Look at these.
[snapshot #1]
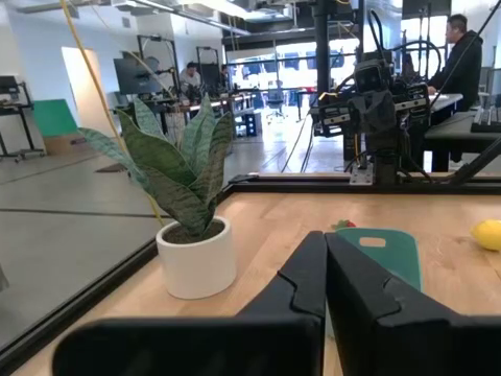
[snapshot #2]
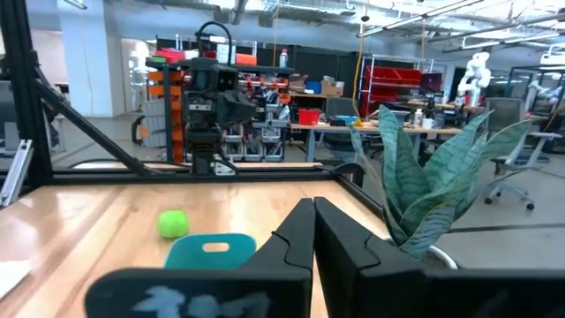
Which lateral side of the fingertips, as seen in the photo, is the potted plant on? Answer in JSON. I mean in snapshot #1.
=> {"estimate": "left"}
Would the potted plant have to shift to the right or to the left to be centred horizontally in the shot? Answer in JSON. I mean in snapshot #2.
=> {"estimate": "left"}
